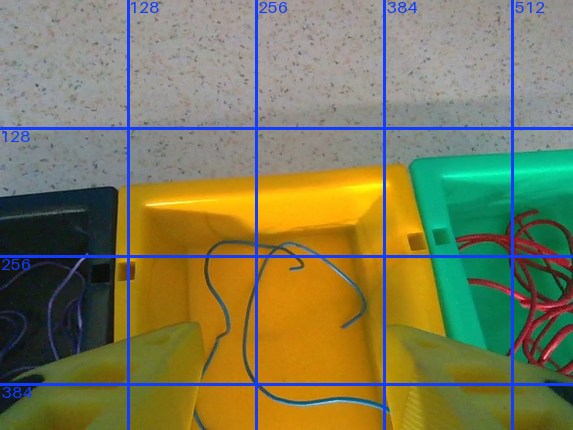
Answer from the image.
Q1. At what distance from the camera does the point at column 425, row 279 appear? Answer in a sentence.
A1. The point at column 425, row 279 sits 13 centimetres from the camera.

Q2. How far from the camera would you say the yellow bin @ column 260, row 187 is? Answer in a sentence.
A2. The depth of the yellow bin @ column 260, row 187 is 14 centimetres.

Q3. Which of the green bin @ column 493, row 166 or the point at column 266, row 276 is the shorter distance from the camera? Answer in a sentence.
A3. Of the green bin @ column 493, row 166 and the point at column 266, row 276, the lower depth value goes to the green bin @ column 493, row 166.

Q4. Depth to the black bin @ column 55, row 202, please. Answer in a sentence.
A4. The camera sees the black bin @ column 55, row 202 at a depth of 13 centimetres.

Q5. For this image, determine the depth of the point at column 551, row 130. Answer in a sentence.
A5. In this image, the depth of the point at column 551, row 130 is roughly 25 centimetres.

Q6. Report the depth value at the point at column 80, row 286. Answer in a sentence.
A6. Looking through the camera, the point at column 80, row 286 is about 20 centimetres away.

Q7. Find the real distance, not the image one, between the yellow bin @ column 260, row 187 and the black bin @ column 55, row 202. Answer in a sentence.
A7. The 3D distance between the yellow bin @ column 260, row 187 and the black bin @ column 55, row 202 comes to 8 centimetres.

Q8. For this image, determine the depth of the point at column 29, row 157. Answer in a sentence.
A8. The point at column 29, row 157 is at a depth of 22 centimetres.

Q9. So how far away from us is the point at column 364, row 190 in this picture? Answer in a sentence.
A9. The depth of the point at column 364, row 190 is 15 centimetres.

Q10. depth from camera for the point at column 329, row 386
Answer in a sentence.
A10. In this image, the depth of the point at column 329, row 386 is roughly 19 centimetres.

